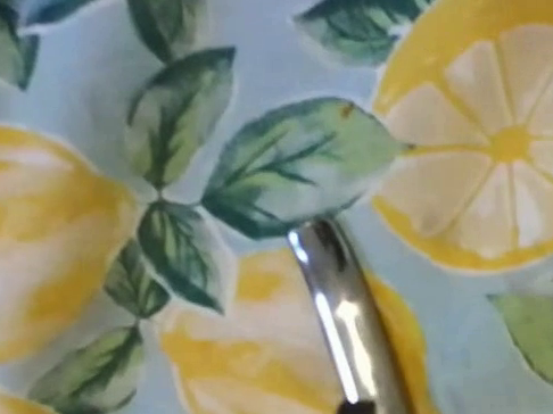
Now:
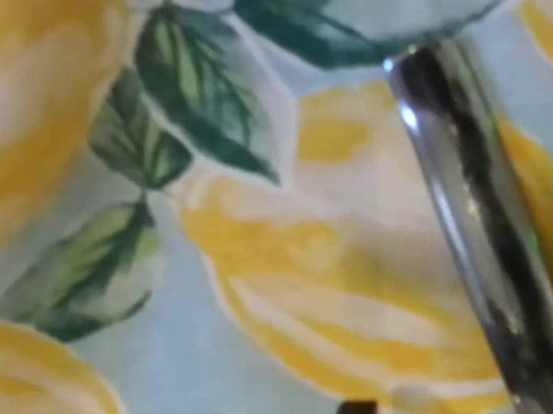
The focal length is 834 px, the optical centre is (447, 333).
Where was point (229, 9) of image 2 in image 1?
[198, 203]
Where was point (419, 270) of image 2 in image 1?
[314, 376]
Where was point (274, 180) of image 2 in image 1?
[221, 312]
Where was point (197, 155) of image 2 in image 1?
[172, 295]
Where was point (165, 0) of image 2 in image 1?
[159, 197]
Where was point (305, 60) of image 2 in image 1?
[243, 234]
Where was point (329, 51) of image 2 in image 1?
[258, 228]
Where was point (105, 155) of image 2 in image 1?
[113, 294]
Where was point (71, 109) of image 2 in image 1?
[92, 263]
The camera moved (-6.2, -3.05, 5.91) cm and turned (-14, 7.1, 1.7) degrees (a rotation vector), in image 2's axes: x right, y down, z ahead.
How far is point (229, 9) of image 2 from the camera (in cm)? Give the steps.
Match in image 1: (198, 203)
Lens distortion: small
Without the rotation = (198, 203) rotated by (14, -7.1, -1.7) degrees = (49, -21)
Disparity in x = 49 - 229 = -180 px
Pixels from centre = 49 - 447 = -398 px
Depth = (focal length * move right - pixels from centre * move ahead) / disparity = (834 * (-6.2) - (-398) * 5.91) / (-180) = (-5170.8 - (-2352.18)) / (-180) = -2818.62 / (-180) = 15.7 cm
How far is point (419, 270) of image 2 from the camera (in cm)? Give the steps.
Match in image 1: (314, 376)
Lens distortion: small
Without the rotation = (314, 376) rotated by (14, -7.1, -1.7) degrees = (200, 174)
Disparity in x = 200 - 419 = -219 px
Pixels from centre = 200 - 447 = -247 px
Depth = (focal length * move right - pixels from centre * move ahead) / disparity = (834 * (-6.2) - (-247) * 5.91) / (-219) = (-5170.8 - (-1459.77)) / (-219) = -3711.03 / (-219) = 16.9 cm
